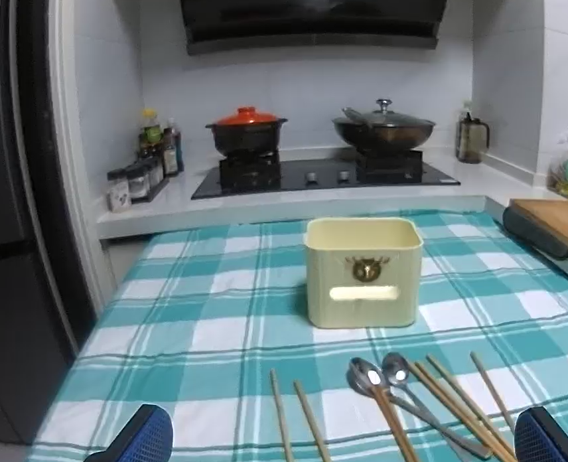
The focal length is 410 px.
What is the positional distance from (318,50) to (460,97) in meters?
0.583

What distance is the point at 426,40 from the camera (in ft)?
4.352

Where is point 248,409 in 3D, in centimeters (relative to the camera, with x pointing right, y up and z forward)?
(-4.4, -20.0, 43.2)

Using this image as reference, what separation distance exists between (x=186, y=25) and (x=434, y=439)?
1.351 meters

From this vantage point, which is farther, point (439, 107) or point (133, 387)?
point (439, 107)

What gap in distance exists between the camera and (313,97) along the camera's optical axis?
1.474 meters

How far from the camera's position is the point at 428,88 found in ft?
4.788

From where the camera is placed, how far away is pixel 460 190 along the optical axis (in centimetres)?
104.7

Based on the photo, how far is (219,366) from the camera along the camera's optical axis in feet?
1.678

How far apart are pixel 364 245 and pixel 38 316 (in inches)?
36.66

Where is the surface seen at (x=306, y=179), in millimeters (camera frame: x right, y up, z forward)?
(61, 142, 1128)

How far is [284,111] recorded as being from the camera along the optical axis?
1.490 metres

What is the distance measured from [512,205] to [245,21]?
3.280 ft

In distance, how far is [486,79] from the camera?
132.8 centimetres

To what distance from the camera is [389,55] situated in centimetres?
141.9

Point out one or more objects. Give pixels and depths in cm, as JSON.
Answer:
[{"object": "checked cloth", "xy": [212, 344], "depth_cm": 55.9}]

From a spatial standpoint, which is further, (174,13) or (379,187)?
(174,13)

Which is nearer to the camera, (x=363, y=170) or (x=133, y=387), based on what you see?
(x=133, y=387)
